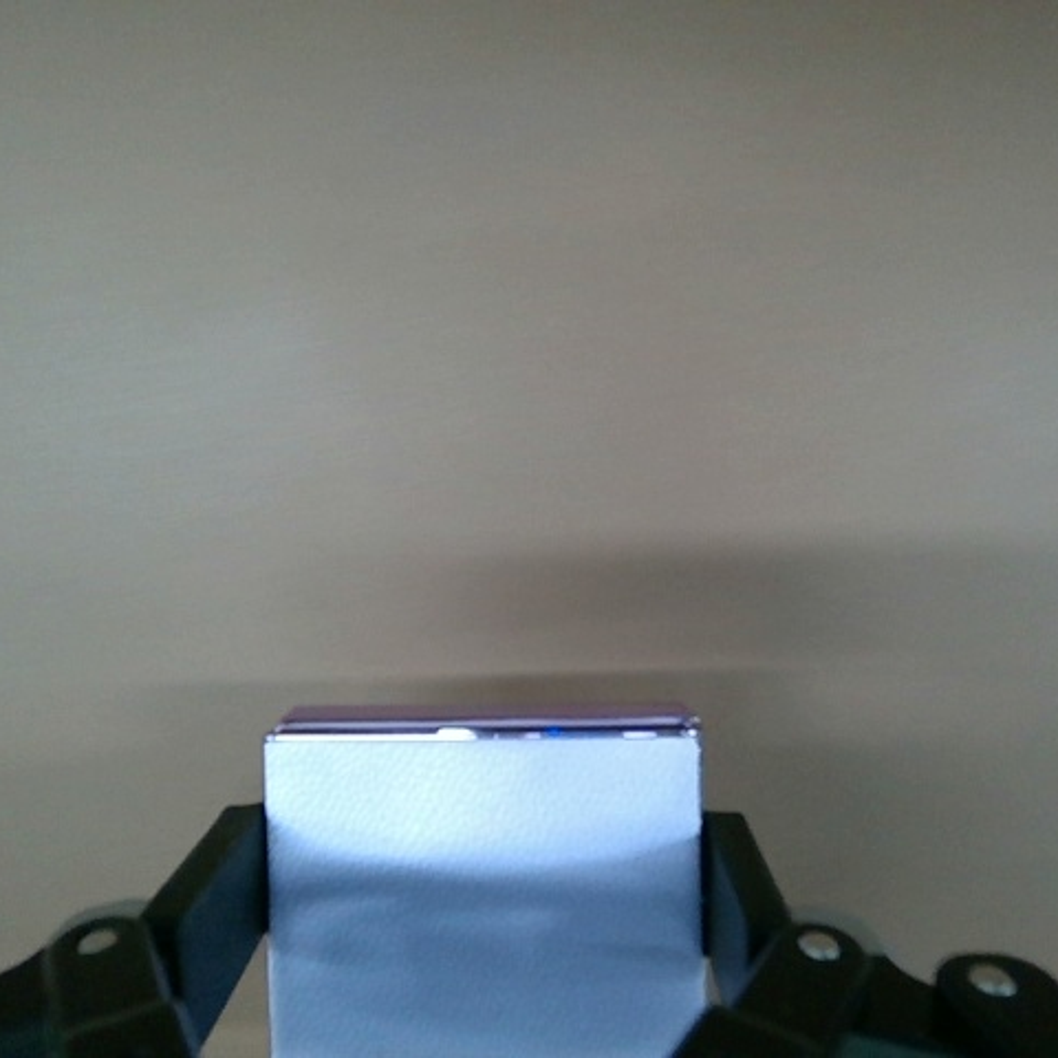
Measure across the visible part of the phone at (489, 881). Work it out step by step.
True size: about 7.0 cm
Endpoints: (270, 881), (699, 881)
Size in pixels = 699 - 270 = 429 px
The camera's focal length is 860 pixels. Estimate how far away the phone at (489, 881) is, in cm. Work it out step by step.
Depth = focal length * true size / size in pixels = 860 * 7.0 / 429 = 14.0 cm
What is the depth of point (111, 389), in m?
0.215
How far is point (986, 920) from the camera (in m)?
0.230
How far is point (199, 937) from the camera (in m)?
0.121
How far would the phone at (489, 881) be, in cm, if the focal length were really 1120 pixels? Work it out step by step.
Depth = focal length * true size / size in pixels = 1120 * 7.0 / 429 = 18.3 cm
